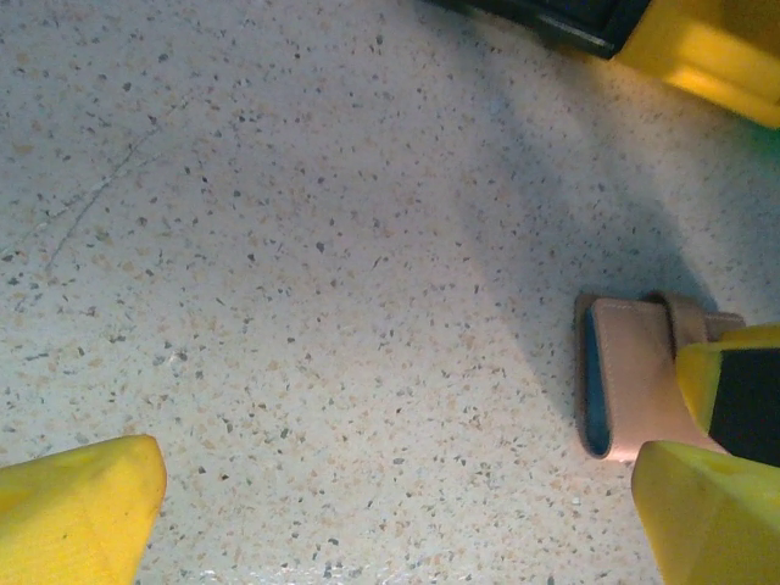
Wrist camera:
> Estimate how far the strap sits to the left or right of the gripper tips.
right by 5.5 inches
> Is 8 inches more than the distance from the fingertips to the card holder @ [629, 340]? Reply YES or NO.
YES
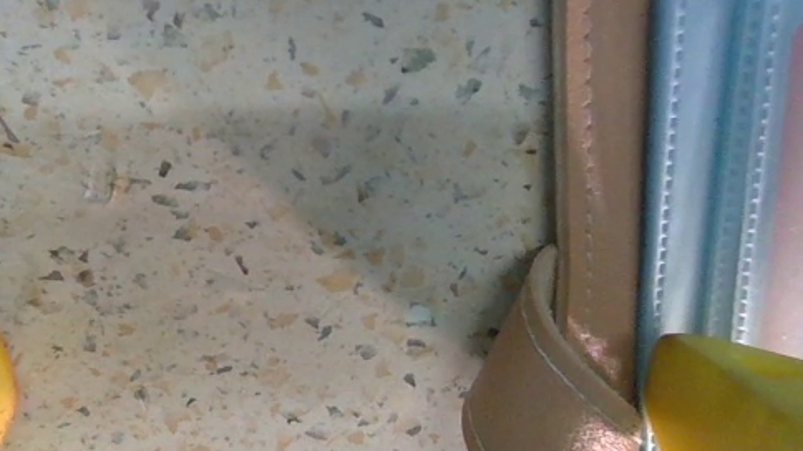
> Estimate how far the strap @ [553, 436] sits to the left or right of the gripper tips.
right by 1.2 inches
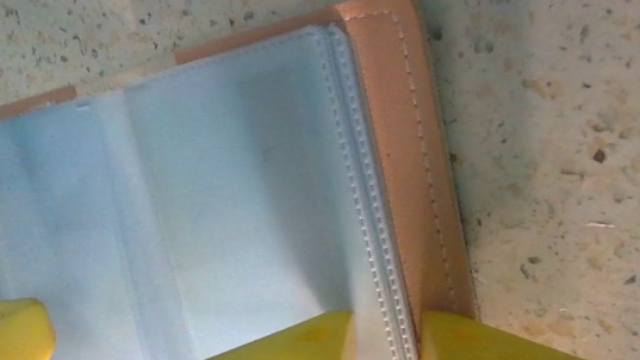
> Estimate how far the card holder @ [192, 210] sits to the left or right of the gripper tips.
left by 1.8 inches
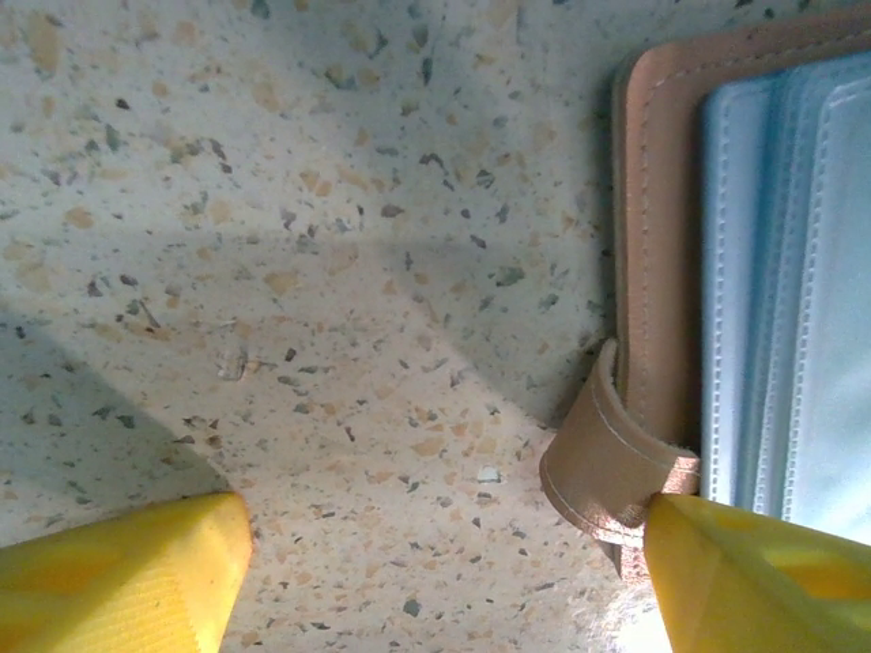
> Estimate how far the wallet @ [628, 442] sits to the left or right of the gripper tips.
right by 1.2 inches
